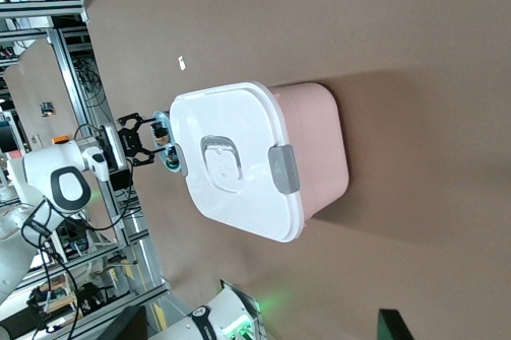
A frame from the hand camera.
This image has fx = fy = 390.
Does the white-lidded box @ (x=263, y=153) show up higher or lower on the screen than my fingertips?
The white-lidded box @ (x=263, y=153) is higher in the frame.
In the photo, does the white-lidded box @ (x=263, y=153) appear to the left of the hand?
yes
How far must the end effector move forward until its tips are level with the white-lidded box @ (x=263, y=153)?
Something like 39.3 centimetres.
